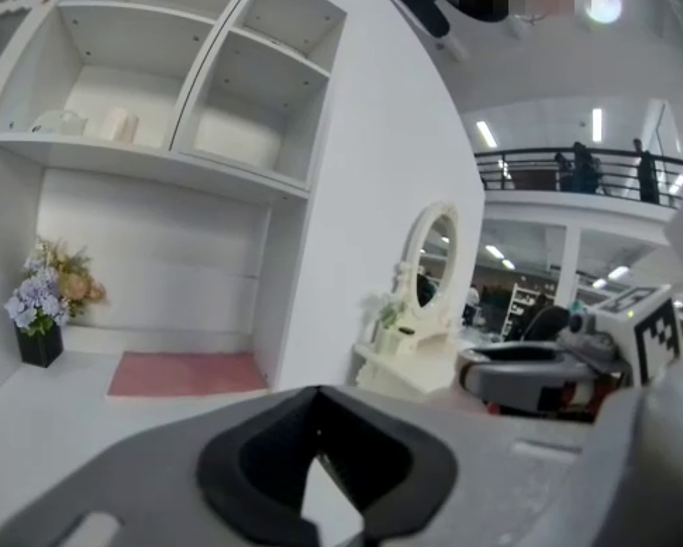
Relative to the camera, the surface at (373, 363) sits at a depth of 89.6 cm.
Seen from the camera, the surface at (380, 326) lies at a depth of 94.3 cm.
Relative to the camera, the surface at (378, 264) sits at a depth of 99.6 cm.
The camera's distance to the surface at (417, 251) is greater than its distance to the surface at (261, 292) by 46.8 cm.
